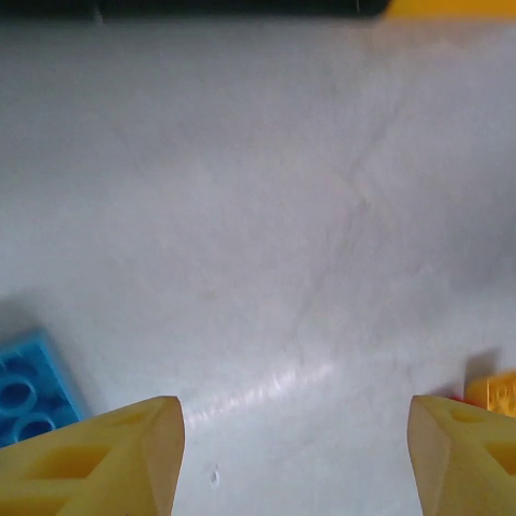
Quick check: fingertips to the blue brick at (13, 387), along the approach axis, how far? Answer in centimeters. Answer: 5 centimeters
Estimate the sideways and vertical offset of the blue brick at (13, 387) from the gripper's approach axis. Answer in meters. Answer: 0.10 meters left, 0.03 meters down
